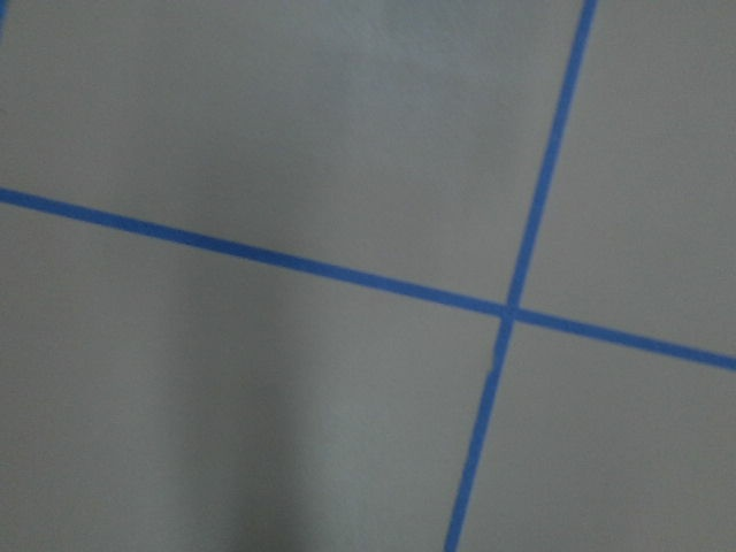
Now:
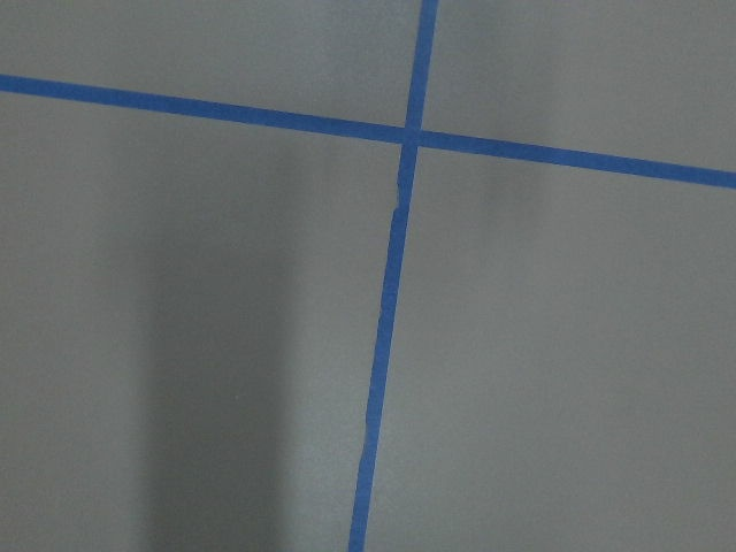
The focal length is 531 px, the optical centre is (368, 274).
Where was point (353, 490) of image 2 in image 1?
out of view
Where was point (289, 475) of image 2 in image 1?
out of view
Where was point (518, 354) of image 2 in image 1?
out of view
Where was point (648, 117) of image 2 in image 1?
out of view
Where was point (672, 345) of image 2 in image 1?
out of view
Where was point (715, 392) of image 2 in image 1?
out of view
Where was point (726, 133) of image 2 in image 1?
out of view
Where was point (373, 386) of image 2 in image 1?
out of view
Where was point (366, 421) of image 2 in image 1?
out of view
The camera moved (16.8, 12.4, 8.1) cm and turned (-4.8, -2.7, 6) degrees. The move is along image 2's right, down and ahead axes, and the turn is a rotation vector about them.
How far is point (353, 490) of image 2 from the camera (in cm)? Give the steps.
Same point in image 1: out of view, so can't triangulate
Estimated depth ≈ 34.6 cm
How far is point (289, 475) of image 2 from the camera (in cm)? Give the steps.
Same point in image 1: out of view, so can't triangulate
Estimated depth ≈ 34.4 cm
